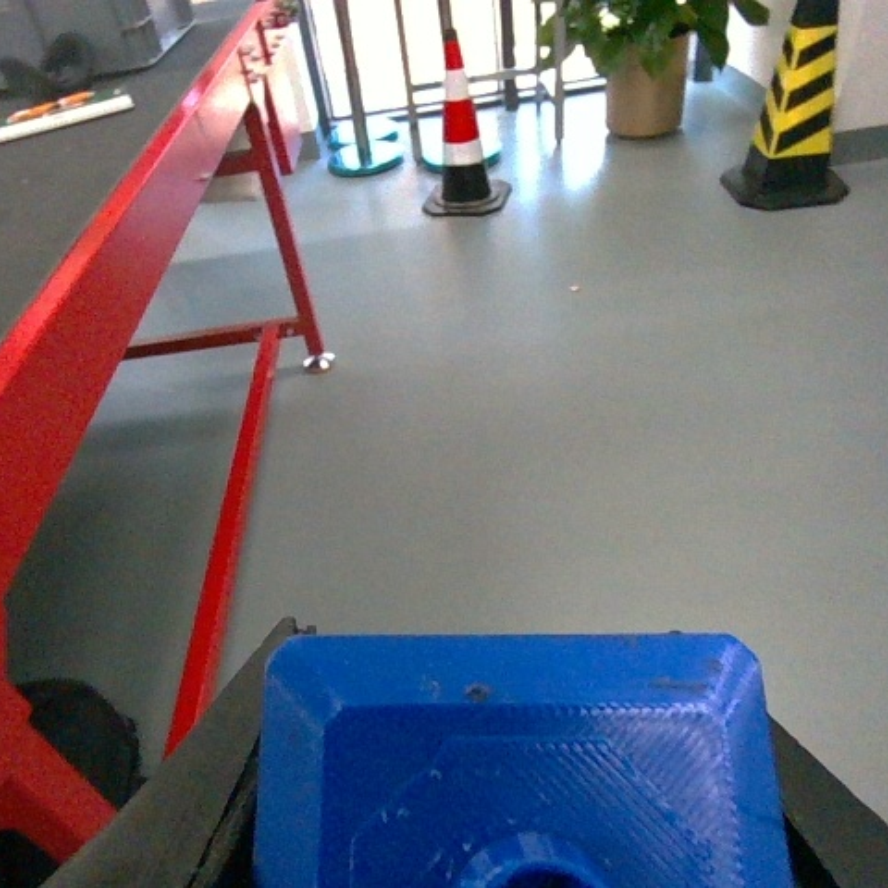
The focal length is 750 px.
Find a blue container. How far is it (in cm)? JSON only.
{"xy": [513, 759], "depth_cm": 6.1}
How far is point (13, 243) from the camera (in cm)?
82.5
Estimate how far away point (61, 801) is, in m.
0.569
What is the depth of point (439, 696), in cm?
6.2
